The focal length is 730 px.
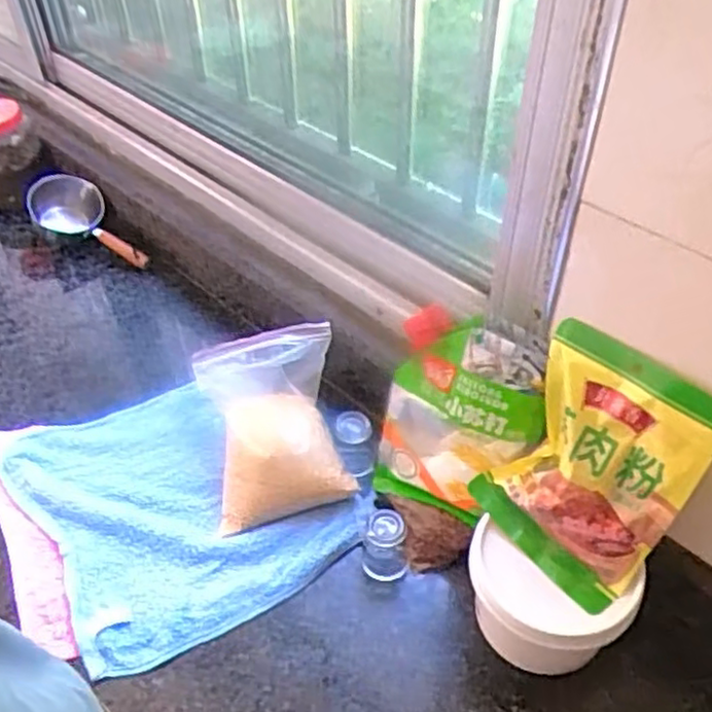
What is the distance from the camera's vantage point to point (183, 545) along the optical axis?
2.176 feet

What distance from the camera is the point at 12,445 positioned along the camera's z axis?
2.455ft

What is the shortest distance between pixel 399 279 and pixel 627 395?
11.32 inches

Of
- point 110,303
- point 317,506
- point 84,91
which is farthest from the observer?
point 84,91

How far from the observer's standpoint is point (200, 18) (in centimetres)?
122.3

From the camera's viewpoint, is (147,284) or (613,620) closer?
(613,620)

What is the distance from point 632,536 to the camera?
20.58 inches

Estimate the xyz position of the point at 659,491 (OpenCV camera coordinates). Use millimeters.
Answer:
(211, 94, 504)

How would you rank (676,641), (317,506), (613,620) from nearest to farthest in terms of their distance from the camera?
(613,620) < (676,641) < (317,506)

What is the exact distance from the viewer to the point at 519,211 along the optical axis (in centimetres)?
58.1

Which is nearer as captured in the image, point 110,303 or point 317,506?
point 317,506

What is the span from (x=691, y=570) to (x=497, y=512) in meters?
0.160

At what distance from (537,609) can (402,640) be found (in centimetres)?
13.3

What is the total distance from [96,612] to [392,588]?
258 millimetres

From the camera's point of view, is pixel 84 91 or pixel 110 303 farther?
pixel 84 91

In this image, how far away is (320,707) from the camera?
574 millimetres

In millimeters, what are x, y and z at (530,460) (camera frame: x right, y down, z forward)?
(140, 84, 583)

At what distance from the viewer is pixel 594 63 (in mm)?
438

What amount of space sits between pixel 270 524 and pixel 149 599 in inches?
4.77

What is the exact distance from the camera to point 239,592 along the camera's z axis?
633mm

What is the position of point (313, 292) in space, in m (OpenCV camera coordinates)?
(-0.047, -0.069, 0.796)

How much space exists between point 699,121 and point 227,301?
65.1 centimetres

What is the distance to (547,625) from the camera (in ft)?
1.719
